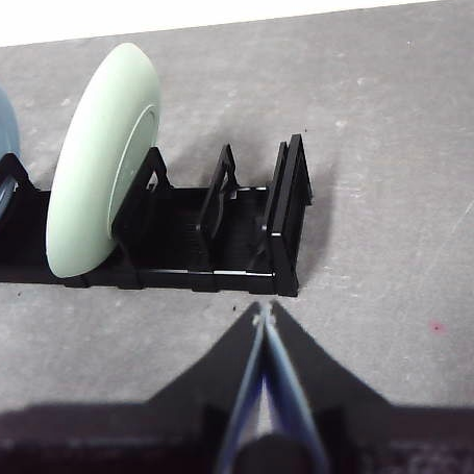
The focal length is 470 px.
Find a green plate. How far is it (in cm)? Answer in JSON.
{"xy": [100, 157], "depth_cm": 31.0}
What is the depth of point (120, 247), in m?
0.418
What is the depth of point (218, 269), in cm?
39.6
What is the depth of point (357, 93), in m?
0.560
